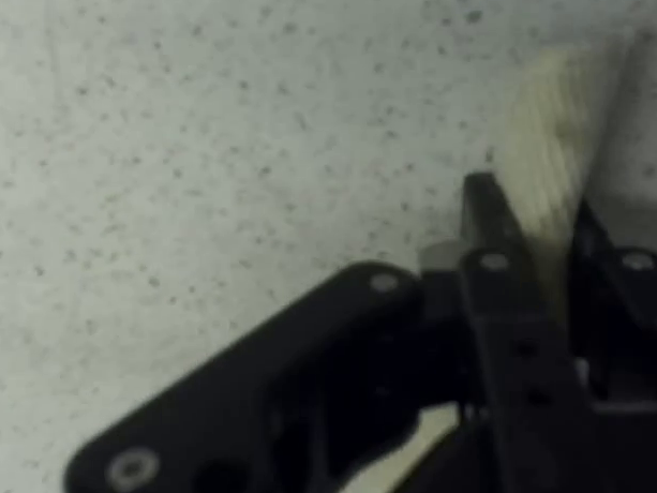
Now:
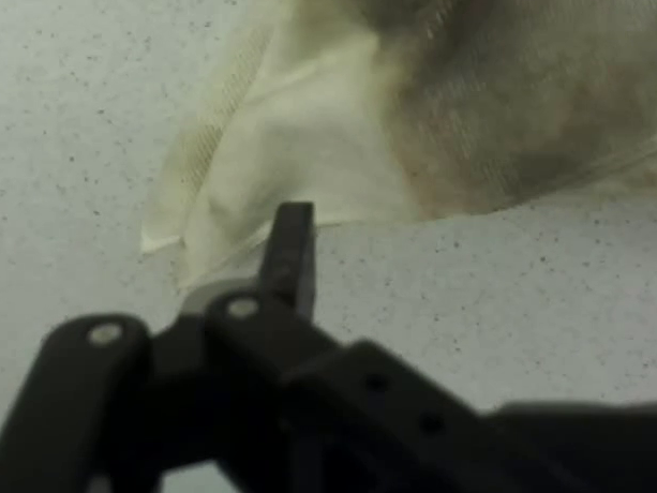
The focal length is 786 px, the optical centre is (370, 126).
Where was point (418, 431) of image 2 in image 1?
on the gripper
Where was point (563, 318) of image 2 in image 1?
out of view
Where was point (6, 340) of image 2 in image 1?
out of view
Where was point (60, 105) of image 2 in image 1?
out of view
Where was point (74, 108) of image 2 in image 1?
out of view
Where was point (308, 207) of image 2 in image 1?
on the gripper
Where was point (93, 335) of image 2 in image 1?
on the gripper
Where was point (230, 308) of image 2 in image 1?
on the gripper
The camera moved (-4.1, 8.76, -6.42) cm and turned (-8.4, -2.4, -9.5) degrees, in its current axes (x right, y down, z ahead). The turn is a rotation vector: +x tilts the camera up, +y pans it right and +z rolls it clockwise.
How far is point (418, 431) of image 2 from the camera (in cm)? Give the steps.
In image 1: it moves with the camera, so can't triangulate
Depth ~ 8.4 cm
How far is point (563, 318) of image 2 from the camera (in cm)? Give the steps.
In image 1: out of view, so can't triangulate
Depth ~ 34.2 cm
